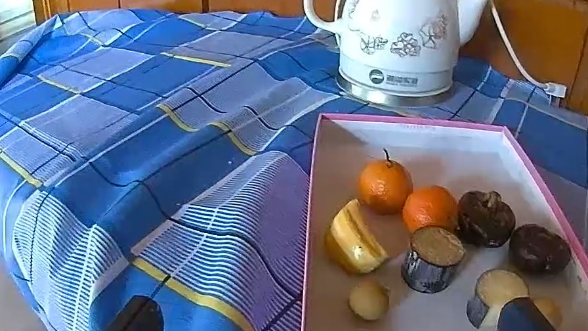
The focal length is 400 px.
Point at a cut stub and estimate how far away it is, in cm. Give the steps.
Location: (432, 260)
Opposite edges: (421, 292), (444, 229)
Span in pixels = √((444 − 421)² + (292 − 229)²) = 67 px
True span ≈ 4.2 cm
Depth = focal length × true span / span in pixels = 400 × 4.2 / 67 = 25.1 cm
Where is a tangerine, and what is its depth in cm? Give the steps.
Location: (429, 207)
Opposite edges: (402, 211), (457, 206)
Span in pixels = √((457 − 402)² + (211 − 206)²) = 55 px
True span ≈ 3.8 cm
Depth = focal length × true span / span in pixels = 400 × 3.8 / 55 = 27.6 cm
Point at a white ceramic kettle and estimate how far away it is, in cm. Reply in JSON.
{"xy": [403, 25], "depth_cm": 40.9}
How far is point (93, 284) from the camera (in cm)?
22.2
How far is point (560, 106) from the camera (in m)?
0.53
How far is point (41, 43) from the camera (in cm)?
61.5
